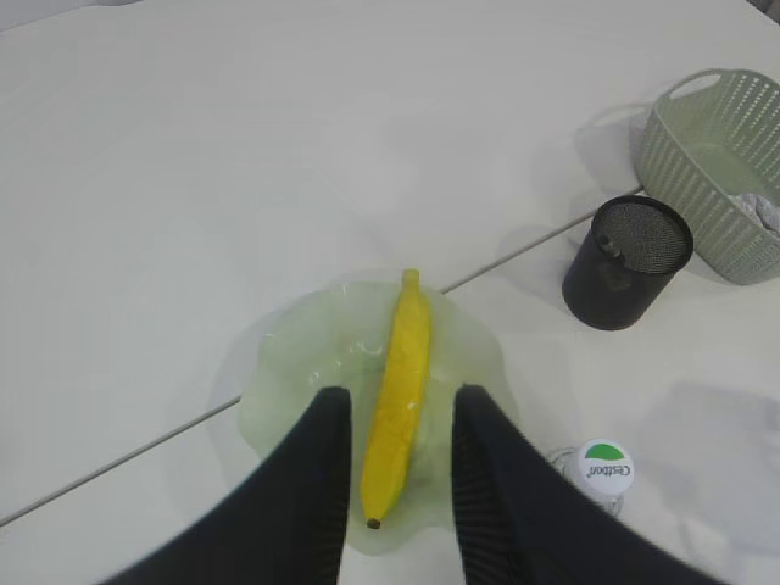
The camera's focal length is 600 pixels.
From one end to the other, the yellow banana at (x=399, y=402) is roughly 19 centimeters.
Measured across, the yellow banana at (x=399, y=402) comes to 4 centimeters.
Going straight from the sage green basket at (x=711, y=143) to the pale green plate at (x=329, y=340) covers 49 centimeters.
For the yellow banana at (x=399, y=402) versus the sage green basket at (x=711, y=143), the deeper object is the sage green basket.
